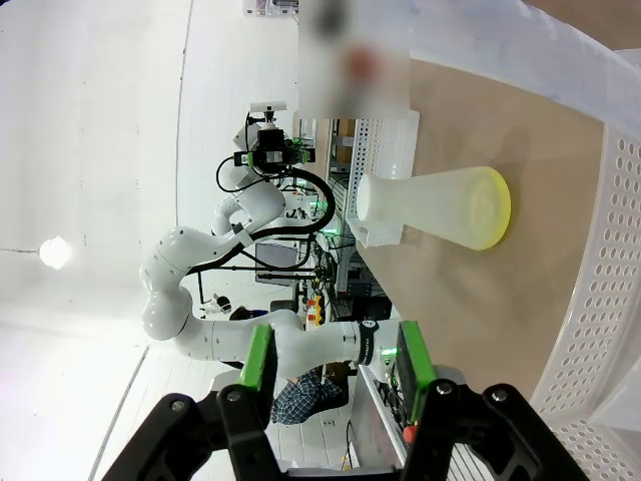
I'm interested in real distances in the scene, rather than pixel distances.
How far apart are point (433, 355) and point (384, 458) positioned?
61.3cm

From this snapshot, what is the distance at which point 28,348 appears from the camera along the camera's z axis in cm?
302.0

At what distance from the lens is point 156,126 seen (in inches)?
149.20

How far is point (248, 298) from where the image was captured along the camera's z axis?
4.266 metres

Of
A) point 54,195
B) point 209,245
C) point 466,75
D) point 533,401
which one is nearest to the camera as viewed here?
point 533,401

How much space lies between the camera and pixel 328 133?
1.763m

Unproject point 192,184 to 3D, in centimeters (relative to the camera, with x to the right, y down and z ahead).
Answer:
(-156.9, -73.3, 414.5)

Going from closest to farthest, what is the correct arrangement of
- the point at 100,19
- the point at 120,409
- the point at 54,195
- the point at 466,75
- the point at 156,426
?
1. the point at 156,426
2. the point at 466,75
3. the point at 120,409
4. the point at 100,19
5. the point at 54,195

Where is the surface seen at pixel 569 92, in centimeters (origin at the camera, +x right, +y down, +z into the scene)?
(9.4, -5.8, 10.6)

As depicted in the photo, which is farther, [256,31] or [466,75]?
[256,31]

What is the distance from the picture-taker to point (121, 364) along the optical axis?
3.243 meters

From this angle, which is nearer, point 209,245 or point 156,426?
point 156,426

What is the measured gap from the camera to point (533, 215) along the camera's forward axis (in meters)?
0.342

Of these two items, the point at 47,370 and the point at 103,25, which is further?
the point at 103,25

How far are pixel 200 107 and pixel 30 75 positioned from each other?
2.413 metres

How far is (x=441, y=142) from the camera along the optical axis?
0.554 metres

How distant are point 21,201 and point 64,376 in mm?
2435

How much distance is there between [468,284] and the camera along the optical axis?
0.467 metres

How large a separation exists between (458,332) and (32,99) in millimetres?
5056

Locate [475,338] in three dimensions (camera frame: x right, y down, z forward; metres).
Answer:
(0.202, 0.122, 0.440)

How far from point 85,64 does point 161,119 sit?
1.273 m

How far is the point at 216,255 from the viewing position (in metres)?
0.859

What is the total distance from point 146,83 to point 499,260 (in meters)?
4.333
